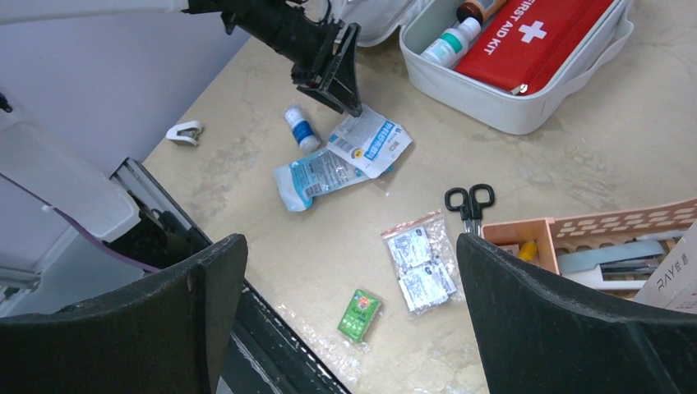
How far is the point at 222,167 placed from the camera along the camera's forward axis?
2.125 ft

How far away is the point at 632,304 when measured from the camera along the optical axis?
75mm

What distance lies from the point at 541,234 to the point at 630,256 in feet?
0.293

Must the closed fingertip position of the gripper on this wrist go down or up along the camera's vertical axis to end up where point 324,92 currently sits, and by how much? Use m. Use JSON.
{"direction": "up", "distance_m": 0.160}

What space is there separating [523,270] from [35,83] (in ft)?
2.498

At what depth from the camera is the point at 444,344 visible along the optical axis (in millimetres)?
424

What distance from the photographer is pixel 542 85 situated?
46.8 centimetres

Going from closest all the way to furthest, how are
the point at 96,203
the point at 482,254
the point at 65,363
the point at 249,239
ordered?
the point at 65,363
the point at 482,254
the point at 96,203
the point at 249,239

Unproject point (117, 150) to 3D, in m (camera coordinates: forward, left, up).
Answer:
(0.718, 0.482, 0.106)

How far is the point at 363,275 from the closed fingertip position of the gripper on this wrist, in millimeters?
348

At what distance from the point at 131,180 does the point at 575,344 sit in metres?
0.813

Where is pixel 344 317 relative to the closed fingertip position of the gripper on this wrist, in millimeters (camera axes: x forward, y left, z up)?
(306, 12, -131)

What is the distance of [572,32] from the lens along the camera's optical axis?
481 millimetres

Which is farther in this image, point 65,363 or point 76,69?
point 76,69

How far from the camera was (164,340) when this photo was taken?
85 millimetres

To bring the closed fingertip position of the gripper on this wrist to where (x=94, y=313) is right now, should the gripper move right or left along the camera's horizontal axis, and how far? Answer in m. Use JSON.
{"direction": "left", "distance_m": 0.048}

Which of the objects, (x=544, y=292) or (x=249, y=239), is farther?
(x=249, y=239)

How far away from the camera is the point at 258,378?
0.476 metres

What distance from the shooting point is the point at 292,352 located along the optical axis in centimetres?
47.9

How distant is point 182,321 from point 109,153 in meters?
0.772

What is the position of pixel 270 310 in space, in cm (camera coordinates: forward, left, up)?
(51.5, 12.3, -15.6)

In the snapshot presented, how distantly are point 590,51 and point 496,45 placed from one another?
0.418 feet

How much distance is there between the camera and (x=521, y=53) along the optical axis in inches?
19.35

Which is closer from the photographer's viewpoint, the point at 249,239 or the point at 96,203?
the point at 96,203

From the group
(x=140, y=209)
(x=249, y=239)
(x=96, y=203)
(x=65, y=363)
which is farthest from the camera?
(x=249, y=239)

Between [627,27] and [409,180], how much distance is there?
32.0cm

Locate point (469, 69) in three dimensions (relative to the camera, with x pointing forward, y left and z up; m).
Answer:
(0.518, -0.167, 0.195)
